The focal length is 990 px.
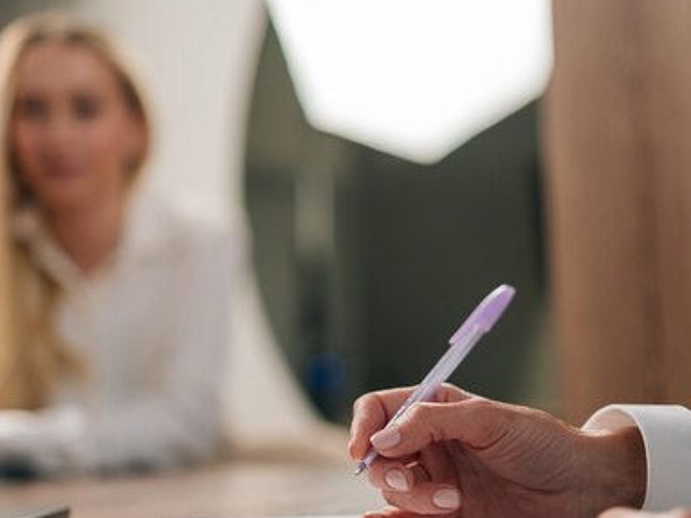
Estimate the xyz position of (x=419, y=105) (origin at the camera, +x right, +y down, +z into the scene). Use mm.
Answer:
(138, -285, 1847)

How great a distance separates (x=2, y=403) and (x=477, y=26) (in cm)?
99

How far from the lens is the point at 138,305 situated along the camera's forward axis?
1.74m

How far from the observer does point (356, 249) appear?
201 centimetres

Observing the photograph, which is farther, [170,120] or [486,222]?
[170,120]

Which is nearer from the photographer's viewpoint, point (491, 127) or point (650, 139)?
point (650, 139)

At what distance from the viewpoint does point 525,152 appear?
1.49 m

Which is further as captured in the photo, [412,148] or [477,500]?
[412,148]

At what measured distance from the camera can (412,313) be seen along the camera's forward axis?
1.76m

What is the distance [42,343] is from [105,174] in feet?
1.20

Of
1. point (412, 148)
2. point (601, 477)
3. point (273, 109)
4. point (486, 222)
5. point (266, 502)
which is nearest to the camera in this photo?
point (601, 477)

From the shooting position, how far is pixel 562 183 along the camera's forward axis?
113cm

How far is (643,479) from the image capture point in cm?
57

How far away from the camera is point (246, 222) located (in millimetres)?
2331

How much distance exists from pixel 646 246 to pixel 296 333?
50.0 inches

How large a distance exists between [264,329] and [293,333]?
4.2 inches

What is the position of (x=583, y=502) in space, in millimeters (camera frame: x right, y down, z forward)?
(135, 138, 563)

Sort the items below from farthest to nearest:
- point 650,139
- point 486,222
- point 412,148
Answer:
point 412,148 → point 486,222 → point 650,139

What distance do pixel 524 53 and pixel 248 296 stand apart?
1.00 meters

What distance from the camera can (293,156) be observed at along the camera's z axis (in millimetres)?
2207

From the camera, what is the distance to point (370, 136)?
2.00 m

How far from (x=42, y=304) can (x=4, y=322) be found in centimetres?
8

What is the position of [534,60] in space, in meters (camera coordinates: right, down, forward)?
(0.29, -0.30, 1.50)
